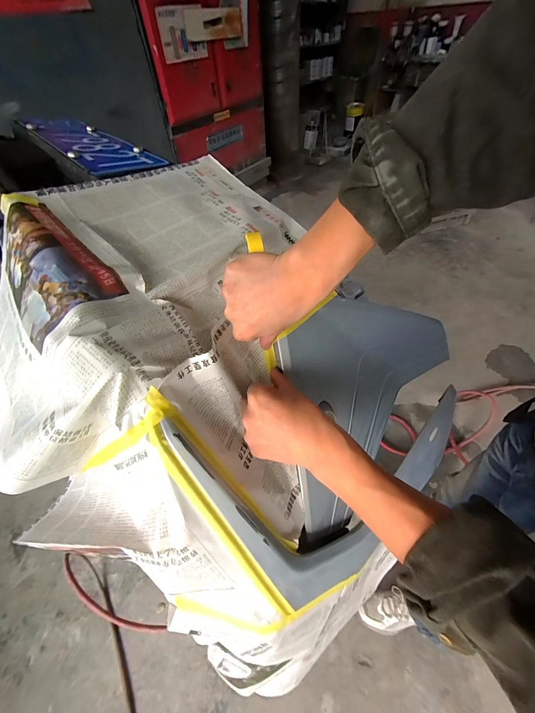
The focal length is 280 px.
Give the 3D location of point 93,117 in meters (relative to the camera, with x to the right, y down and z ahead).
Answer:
(-1.067, -1.467, 1.724)

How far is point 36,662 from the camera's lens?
91.8 centimetres

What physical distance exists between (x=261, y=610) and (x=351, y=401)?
289mm

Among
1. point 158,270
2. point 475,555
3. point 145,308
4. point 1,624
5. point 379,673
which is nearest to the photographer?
point 475,555

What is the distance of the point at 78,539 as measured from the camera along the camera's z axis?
13.73 inches

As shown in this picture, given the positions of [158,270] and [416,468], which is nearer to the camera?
[158,270]

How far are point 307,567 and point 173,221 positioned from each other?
500 millimetres

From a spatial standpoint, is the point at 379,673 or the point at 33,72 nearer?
the point at 379,673

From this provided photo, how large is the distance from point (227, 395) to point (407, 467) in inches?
15.15

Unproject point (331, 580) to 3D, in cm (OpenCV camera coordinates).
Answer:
(9.3, 32.2, 40.4)

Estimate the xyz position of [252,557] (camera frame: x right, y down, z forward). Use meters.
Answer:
(-0.016, 0.213, 0.299)

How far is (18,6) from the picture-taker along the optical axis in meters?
1.237

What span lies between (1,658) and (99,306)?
1.409 meters

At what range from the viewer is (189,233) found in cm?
40.5

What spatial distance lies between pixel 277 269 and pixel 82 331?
198 millimetres

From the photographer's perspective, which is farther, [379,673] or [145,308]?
[379,673]

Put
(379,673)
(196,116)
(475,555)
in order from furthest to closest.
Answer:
(196,116), (379,673), (475,555)

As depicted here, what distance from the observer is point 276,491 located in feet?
1.160

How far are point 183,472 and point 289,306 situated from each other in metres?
0.185

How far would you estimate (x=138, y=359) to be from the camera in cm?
26.8

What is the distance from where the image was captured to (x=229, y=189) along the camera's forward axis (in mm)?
486

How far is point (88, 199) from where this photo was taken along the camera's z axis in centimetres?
40.7

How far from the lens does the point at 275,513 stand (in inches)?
13.54
